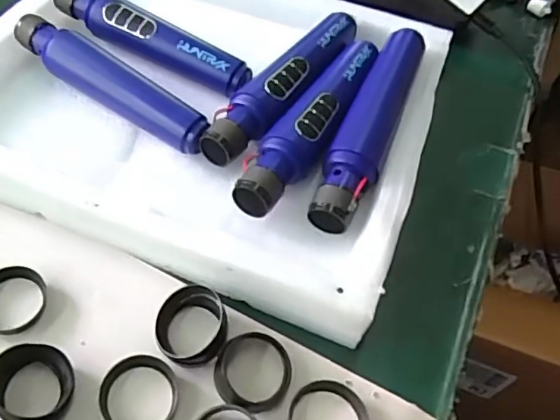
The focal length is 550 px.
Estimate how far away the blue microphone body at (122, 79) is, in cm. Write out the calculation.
Opposite edges: (17, 24), (201, 137)
Physical size ≈ 16.7 cm
Size in the image = √((201 - 17)² + (137 - 24)²) = 216 px
Depth = focal length · physical size / size in the image = 550 · 16.7 / 216 = 42.5 cm
